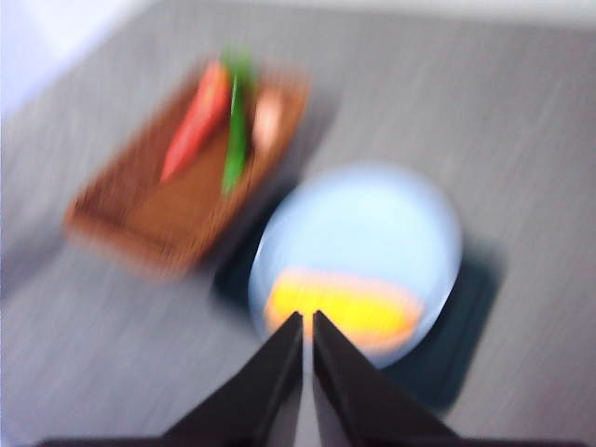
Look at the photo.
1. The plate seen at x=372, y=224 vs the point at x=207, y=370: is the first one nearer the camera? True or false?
False.
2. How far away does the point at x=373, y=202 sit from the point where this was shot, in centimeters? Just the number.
47.4
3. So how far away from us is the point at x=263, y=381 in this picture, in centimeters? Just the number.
8.1
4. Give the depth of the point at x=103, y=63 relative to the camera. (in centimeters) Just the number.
82.1
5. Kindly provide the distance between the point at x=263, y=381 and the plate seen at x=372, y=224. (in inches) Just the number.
15.6
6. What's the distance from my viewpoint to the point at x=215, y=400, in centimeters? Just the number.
7.5
